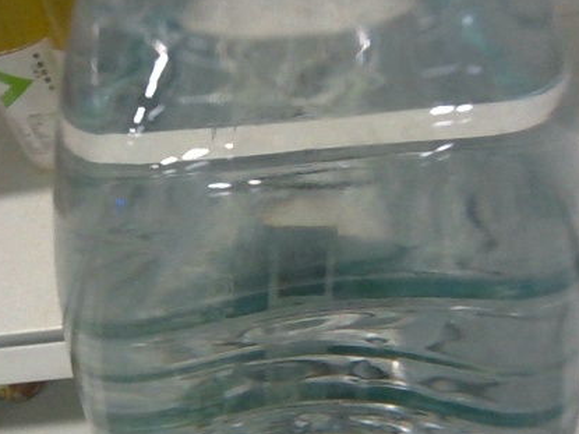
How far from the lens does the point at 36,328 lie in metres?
0.32

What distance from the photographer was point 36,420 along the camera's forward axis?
603mm

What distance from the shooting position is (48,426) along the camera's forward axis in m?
0.60

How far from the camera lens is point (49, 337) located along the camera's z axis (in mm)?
321

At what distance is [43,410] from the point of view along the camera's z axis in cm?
61.2

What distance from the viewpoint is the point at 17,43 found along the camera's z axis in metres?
0.38

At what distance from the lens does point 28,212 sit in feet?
1.36
